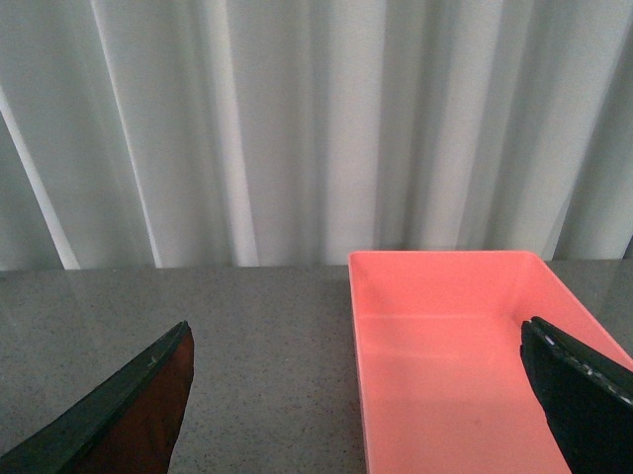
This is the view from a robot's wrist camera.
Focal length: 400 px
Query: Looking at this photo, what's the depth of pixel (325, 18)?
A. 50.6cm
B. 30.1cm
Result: A.
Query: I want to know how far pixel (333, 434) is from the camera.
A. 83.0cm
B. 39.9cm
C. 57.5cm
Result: B.
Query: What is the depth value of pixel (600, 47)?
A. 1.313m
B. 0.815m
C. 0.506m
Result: C.
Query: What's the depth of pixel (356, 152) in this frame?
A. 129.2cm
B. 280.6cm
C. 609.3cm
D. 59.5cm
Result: D.
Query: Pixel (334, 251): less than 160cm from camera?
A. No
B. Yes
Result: B.
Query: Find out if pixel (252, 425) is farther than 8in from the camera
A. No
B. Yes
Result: B.
